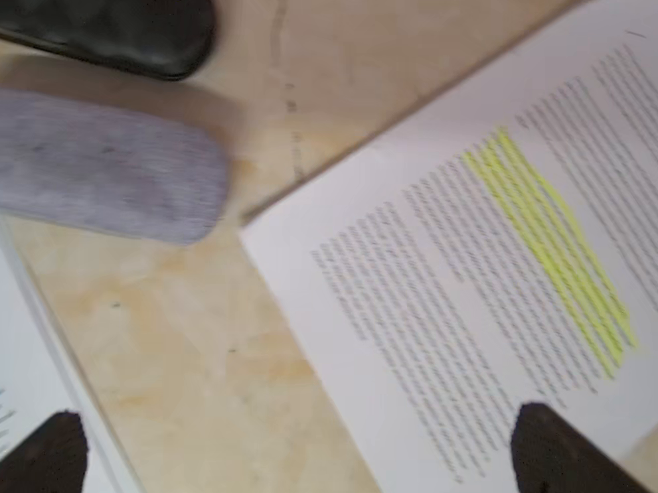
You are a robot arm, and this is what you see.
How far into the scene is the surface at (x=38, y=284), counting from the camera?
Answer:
24.8 centimetres
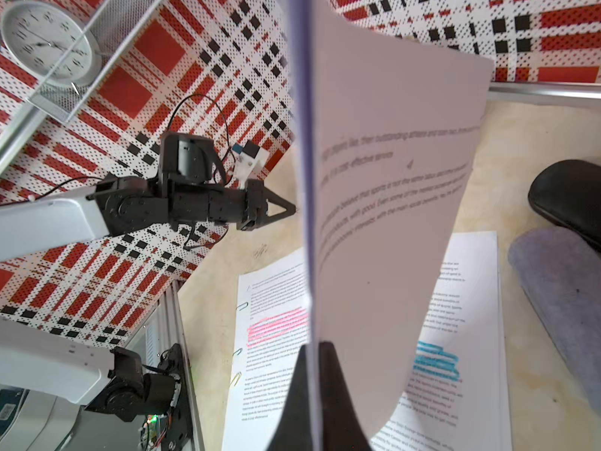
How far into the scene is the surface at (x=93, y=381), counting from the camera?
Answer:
40.6 centimetres
